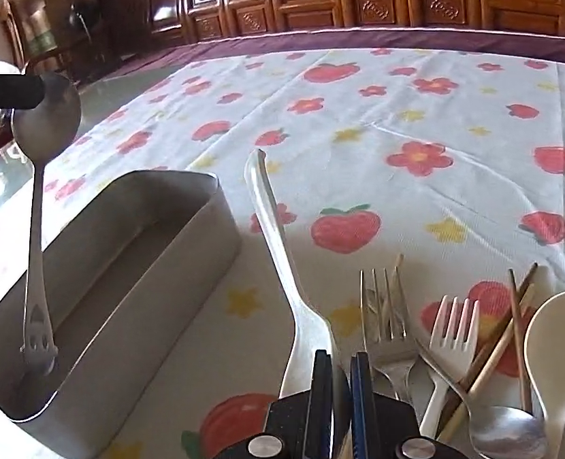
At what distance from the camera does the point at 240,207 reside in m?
0.351

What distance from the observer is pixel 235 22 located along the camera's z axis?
1466mm

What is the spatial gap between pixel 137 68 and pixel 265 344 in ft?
5.133

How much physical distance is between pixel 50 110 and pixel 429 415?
0.807 ft

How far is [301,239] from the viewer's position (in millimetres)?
299

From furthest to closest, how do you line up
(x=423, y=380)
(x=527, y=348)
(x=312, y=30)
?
(x=312, y=30) > (x=423, y=380) > (x=527, y=348)

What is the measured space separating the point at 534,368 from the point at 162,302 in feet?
0.676

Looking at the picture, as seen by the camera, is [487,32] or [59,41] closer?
[487,32]

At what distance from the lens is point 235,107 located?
1.776 feet

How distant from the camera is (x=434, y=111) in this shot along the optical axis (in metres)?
0.405

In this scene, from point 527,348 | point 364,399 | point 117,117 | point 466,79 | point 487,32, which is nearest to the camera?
point 364,399

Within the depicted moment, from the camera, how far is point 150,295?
22.9cm

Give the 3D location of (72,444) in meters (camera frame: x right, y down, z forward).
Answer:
(-0.119, 0.112, 0.186)

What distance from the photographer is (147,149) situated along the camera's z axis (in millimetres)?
511

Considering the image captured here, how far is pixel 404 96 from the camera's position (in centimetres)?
45.0

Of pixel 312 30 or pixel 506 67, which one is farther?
pixel 312 30

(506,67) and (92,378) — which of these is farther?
(506,67)

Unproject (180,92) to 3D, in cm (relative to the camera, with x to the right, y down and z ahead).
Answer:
(-17.7, -23.3, 67.4)

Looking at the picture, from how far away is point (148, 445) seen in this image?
202 millimetres

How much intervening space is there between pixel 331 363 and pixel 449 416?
100mm

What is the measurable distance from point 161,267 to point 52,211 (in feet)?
1.033

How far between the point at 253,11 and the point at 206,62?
760 millimetres

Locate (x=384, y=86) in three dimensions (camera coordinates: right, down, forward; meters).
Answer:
(0.120, -0.178, 0.485)
